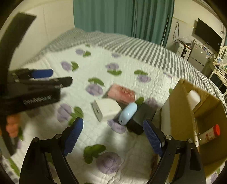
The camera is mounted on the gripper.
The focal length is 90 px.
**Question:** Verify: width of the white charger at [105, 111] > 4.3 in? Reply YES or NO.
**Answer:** NO

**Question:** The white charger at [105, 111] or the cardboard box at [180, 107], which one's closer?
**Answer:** the cardboard box

